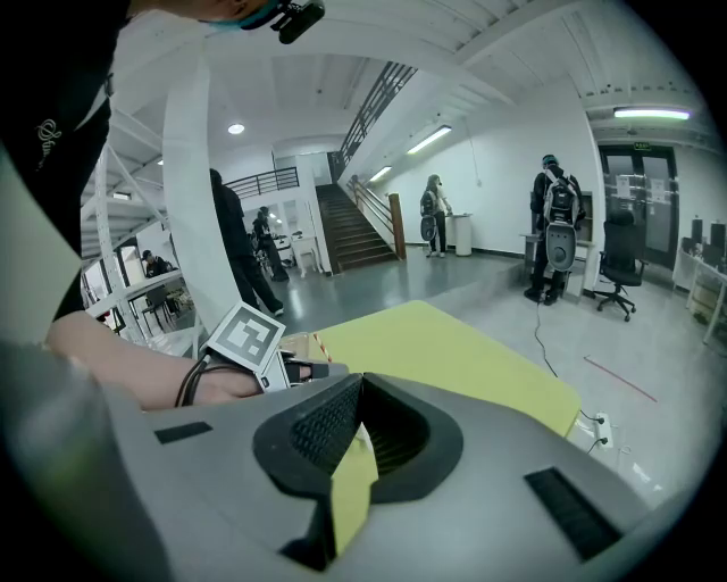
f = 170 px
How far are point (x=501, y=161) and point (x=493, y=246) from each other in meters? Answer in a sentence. The 3D distance between point (x=501, y=161) and point (x=493, y=246) comes to 1.44 meters.
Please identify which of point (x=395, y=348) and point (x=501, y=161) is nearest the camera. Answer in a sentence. In this photo, of point (x=395, y=348) and point (x=501, y=161), the one closer to the camera is point (x=395, y=348).
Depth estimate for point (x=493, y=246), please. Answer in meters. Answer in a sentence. The range from the camera to point (x=493, y=246) is 2.59 meters.
